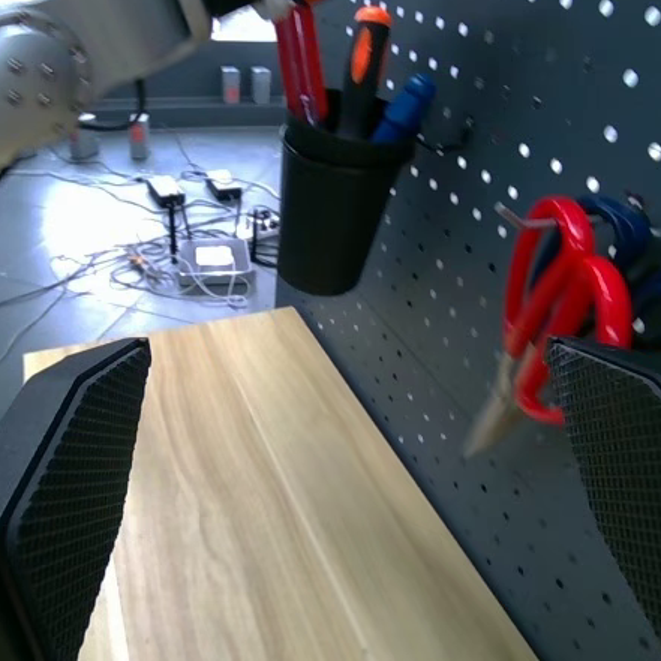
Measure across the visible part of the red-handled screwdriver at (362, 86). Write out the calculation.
Physical span ≈ 6.6 cm
Edges: (356, 136), (374, 6)
Span in pixels = √((374 - 356)² + (136 - 6)²) = 131 px
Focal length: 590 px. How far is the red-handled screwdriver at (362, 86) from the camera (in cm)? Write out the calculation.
Distance = focal length × physical span / span in pixels = 590 × 6.6 / 131 = 29.7 cm
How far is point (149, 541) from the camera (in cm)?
41.8
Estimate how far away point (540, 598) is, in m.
0.354
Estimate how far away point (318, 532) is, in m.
0.428
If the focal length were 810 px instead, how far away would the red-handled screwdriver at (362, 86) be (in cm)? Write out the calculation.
Distance = focal length × physical span / span in pixels = 810 × 6.6 / 131 = 40.8 cm
